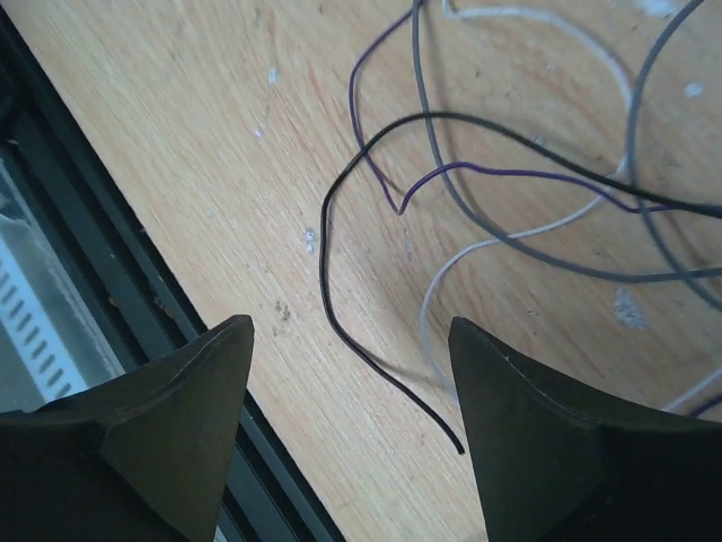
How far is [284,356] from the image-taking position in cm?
22.5

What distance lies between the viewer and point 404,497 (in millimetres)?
205

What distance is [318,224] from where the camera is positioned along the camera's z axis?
21.7cm

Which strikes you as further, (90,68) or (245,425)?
(90,68)

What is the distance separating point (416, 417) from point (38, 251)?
0.842 feet

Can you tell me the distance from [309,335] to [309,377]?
0.02 meters

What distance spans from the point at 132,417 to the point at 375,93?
0.18 metres

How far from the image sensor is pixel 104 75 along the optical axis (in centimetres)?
26.2

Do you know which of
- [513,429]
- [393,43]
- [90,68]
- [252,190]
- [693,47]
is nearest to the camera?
[513,429]

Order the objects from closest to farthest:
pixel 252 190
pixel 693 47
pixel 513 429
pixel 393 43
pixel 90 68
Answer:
pixel 513 429 → pixel 693 47 → pixel 393 43 → pixel 252 190 → pixel 90 68

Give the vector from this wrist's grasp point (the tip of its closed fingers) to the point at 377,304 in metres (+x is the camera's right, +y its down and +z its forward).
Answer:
(0.012, -0.004, 0.058)

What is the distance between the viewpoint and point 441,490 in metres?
0.20

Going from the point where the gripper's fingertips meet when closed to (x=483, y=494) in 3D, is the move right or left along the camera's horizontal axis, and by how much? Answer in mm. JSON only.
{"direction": "right", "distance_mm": 37}

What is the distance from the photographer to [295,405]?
0.22 metres

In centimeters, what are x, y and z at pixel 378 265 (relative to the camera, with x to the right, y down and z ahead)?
(0.7, -0.4, 20.7)

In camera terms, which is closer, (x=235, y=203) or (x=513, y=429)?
(x=513, y=429)

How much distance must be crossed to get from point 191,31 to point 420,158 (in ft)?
0.49

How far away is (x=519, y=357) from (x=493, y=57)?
0.455ft

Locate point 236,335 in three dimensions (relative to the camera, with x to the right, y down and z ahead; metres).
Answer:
(-0.037, 0.018, 0.129)

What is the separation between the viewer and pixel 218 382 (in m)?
0.11

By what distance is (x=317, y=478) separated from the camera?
22.1 cm

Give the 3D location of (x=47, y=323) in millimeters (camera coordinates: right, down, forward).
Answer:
(-201, 32, 279)

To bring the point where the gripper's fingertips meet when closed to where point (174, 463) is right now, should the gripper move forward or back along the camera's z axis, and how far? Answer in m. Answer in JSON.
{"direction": "back", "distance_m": 0.063}

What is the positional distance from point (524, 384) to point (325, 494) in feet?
0.54

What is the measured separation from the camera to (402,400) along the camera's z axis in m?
0.20

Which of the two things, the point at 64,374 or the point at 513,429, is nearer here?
the point at 513,429

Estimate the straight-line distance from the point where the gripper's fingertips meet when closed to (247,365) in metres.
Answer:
0.03
